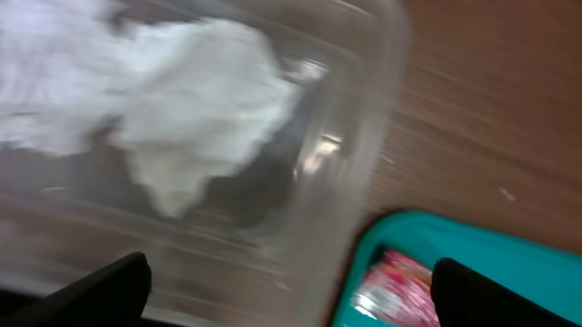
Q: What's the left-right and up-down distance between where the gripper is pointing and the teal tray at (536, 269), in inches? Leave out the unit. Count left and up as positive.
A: [-9.2, -5.5]
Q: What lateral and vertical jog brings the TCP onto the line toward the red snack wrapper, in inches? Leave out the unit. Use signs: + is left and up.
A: [-3.2, -5.2]
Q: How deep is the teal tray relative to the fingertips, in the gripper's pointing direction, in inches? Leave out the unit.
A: 5.3
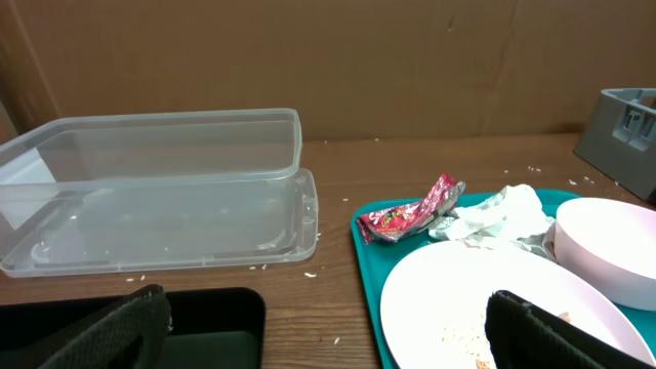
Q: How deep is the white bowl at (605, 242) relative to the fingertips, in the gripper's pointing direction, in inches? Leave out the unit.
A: 8.5
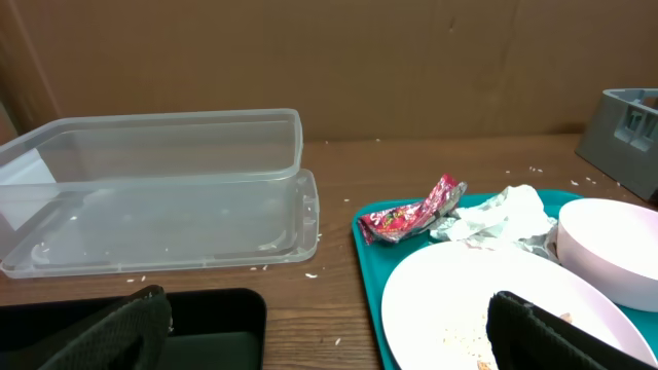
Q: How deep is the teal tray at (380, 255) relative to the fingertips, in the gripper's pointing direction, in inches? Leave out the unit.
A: 8.3
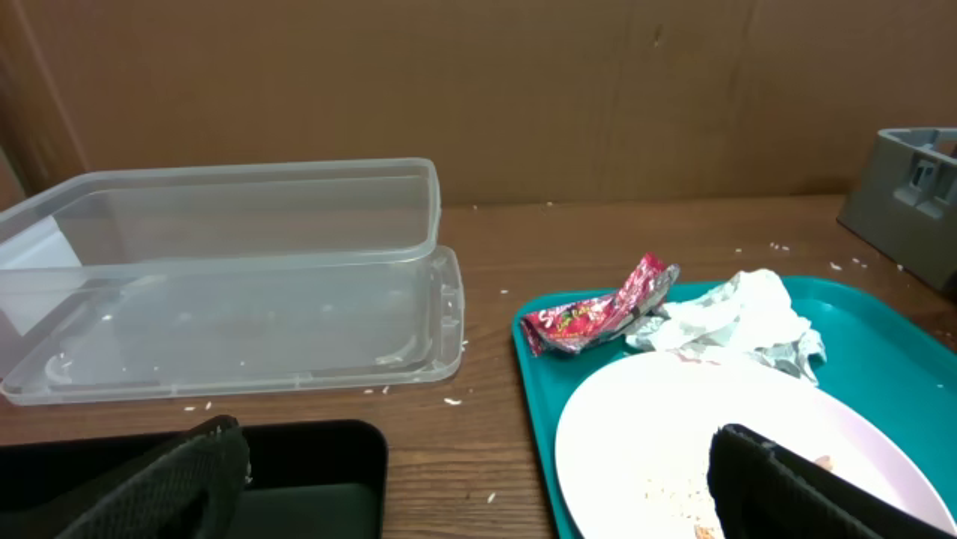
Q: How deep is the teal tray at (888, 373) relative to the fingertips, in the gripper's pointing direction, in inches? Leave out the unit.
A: 8.2
